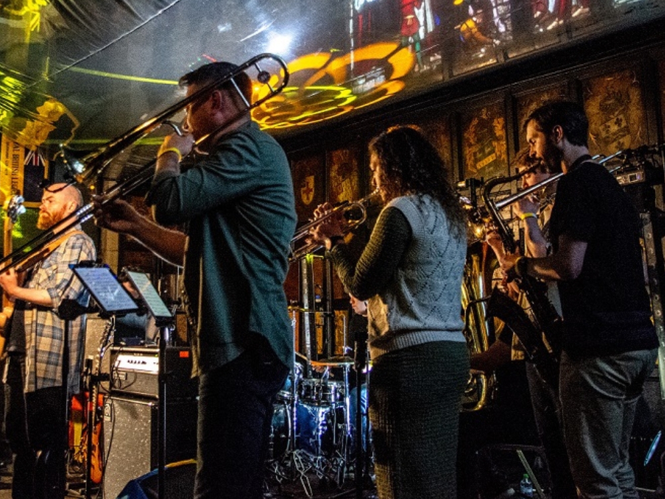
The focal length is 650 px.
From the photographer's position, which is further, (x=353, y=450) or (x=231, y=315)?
(x=353, y=450)

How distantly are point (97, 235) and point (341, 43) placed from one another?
21.7ft

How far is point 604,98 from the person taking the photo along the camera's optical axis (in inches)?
253

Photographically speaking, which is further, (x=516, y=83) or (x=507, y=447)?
(x=516, y=83)

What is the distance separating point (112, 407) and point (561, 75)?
5280 millimetres

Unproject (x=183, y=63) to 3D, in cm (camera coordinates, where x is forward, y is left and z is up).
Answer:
(620, 145, 181)

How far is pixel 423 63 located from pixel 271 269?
5102 mm

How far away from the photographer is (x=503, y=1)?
5.24 meters

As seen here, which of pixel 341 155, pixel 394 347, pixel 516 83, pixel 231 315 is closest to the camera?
pixel 231 315

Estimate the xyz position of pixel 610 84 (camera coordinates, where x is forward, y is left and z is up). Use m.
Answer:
(6.41, -2.61, 1.56)

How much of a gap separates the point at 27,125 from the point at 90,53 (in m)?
3.56

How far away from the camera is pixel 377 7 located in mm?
5232

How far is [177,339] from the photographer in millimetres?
7448

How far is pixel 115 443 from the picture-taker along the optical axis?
14.4 ft

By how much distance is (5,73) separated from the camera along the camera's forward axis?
7.19 metres

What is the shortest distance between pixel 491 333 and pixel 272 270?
3449 millimetres

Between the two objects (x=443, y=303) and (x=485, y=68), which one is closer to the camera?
(x=443, y=303)

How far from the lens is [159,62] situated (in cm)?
618

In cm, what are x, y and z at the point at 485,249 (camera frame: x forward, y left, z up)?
(610, -139, 0)

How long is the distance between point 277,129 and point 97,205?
22.3 feet

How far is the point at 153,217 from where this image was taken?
1.85 meters

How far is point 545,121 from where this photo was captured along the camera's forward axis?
9.69 ft

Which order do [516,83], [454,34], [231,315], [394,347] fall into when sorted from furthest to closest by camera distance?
1. [516,83]
2. [454,34]
3. [394,347]
4. [231,315]
